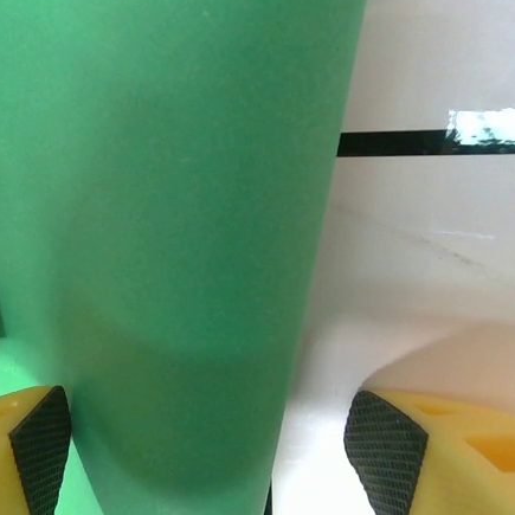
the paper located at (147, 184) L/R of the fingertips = left
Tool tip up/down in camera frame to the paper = up
